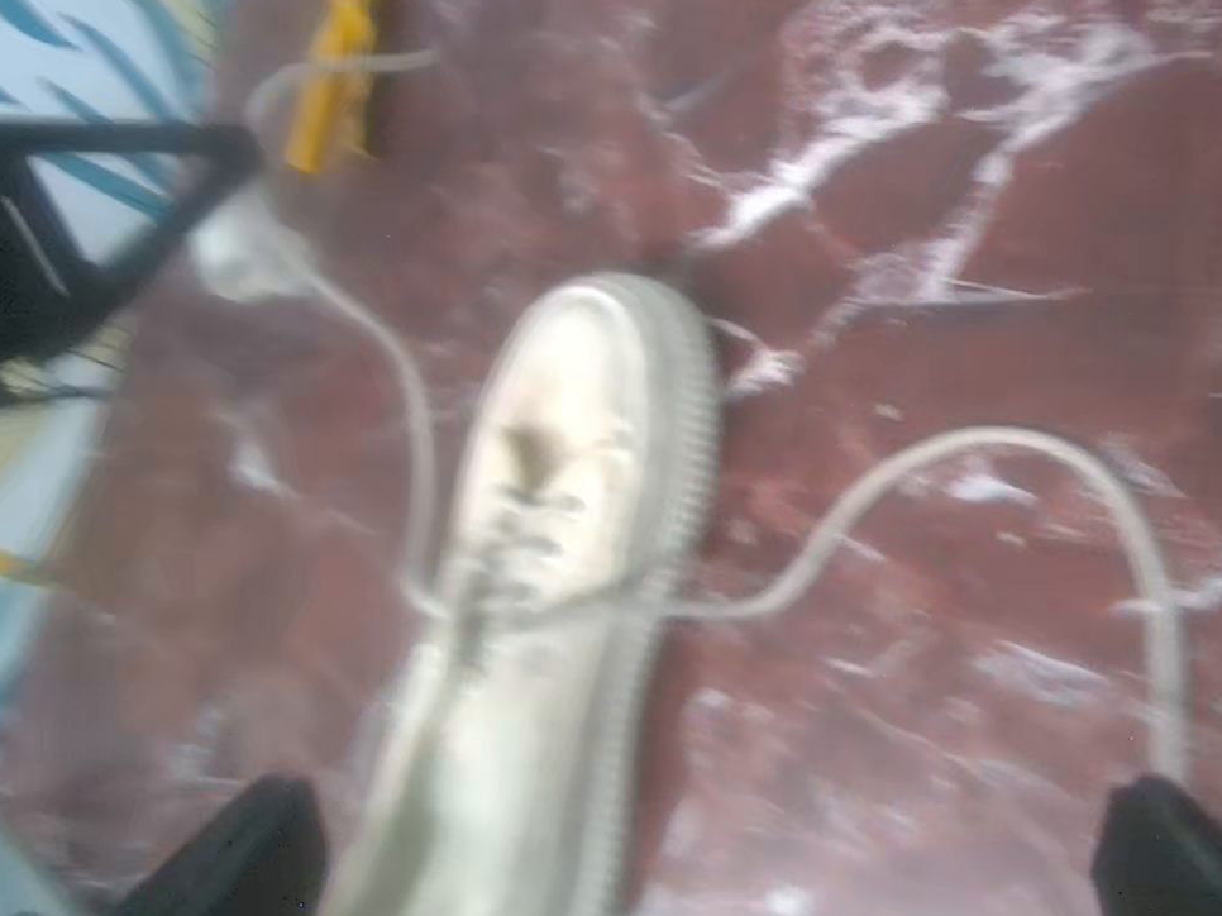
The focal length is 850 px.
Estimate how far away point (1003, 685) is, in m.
0.260
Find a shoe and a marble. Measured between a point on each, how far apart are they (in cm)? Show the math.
Shoe: at (466, 901), depth ≈ 26.9 cm
Marble: at (1031, 120), depth ≈ 30.1 cm
Gap across the image ≈ 30.4 cm
Depth gap = 30.1 − 26.9 = 3.2 cm
Total distance = √(gap across the image² + depth gap²) = √(30.4² + 3.2²) = 30.6 cm
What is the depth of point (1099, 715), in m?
0.245
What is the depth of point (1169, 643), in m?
0.240
